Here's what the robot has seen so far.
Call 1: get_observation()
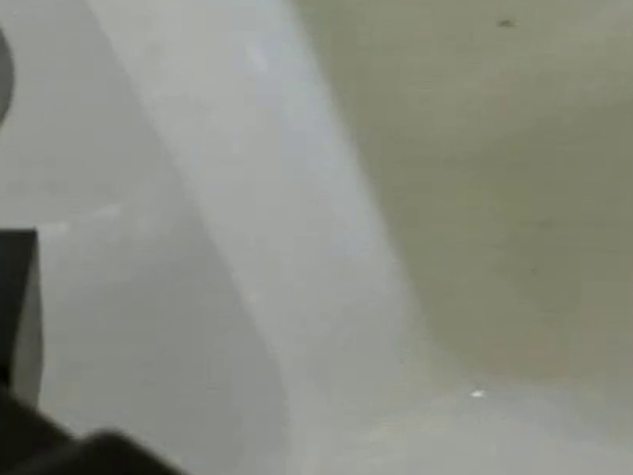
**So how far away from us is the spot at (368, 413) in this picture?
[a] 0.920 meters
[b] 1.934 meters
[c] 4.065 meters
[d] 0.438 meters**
[d] 0.438 meters

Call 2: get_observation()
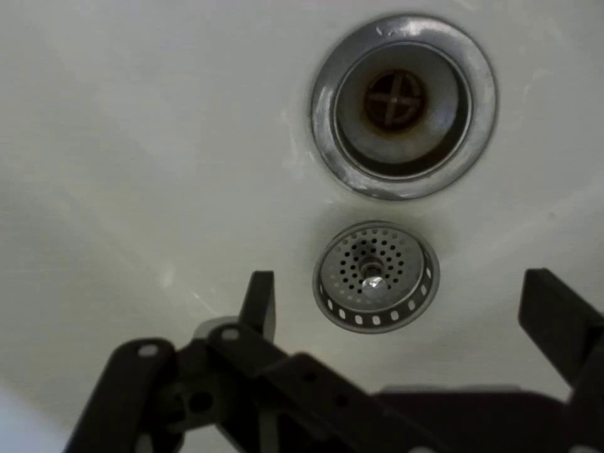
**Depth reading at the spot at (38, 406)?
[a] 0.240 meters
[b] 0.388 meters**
[a] 0.240 meters

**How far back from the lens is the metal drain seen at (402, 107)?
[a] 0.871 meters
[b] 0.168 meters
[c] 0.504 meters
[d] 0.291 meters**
[d] 0.291 meters

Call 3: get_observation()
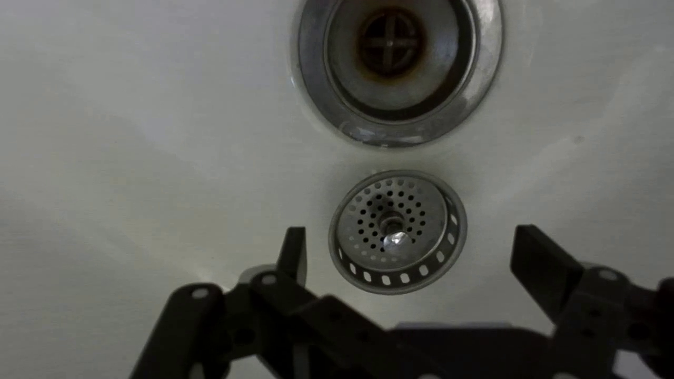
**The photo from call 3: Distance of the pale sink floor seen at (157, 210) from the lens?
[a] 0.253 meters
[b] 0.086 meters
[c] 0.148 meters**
[a] 0.253 meters

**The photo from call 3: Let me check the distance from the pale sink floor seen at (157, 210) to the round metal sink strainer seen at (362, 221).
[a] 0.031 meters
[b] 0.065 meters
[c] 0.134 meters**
[c] 0.134 meters

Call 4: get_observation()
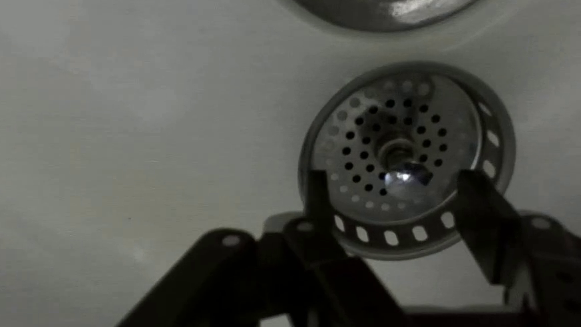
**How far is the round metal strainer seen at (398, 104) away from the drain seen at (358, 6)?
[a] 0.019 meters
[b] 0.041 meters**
[b] 0.041 meters

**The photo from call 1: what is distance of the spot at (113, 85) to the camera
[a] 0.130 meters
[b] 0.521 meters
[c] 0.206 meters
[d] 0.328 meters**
[b] 0.521 meters

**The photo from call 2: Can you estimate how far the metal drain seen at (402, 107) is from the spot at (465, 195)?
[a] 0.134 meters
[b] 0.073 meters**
[b] 0.073 meters

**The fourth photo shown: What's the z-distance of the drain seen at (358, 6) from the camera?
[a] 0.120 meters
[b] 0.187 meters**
[b] 0.187 meters

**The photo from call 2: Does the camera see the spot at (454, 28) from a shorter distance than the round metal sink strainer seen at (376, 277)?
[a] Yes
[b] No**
[a] Yes

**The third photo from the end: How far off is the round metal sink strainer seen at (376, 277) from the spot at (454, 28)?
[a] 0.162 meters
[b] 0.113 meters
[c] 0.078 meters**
[a] 0.162 meters

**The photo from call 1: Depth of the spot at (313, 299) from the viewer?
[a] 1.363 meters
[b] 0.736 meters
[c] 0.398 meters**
[c] 0.398 meters

